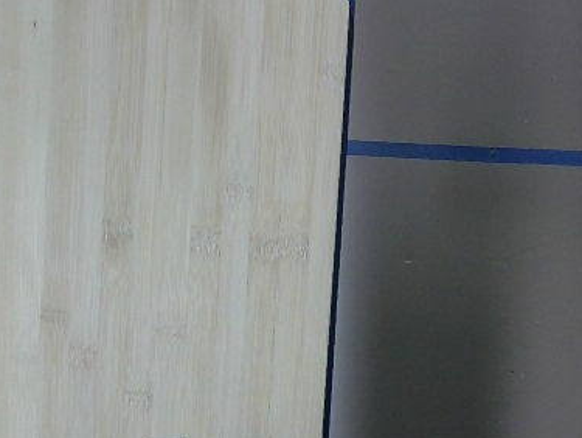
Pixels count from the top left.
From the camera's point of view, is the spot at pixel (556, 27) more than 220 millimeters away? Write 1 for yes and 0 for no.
1
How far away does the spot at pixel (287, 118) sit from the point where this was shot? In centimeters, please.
roughly 45.4 centimeters
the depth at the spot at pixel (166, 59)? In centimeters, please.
roughly 45.4 centimeters
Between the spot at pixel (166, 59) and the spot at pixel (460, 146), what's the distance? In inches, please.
roughly 7.7 inches
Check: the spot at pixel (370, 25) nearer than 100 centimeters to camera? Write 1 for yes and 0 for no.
1
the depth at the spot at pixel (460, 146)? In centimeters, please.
roughly 46.3 centimeters
